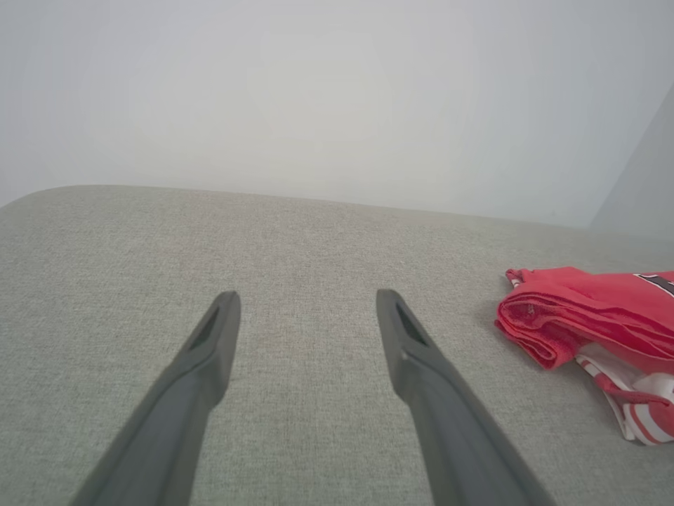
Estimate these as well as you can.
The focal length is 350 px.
camera to the garment seen at column 630, row 338 distance pls
Answer:
8.8 inches.
In this picture, how far from the camera is the spot at column 410, row 440?
Answer:
7.8 inches.
Is the separation between the spot at column 495, row 256 and the camera under 30 inches?
Answer:
Yes.
what depth is the spot at column 299, row 87 at
Answer:
21.5 inches.
How far back from the lens is the spot at column 64, row 440?
Answer:
6.6 inches.
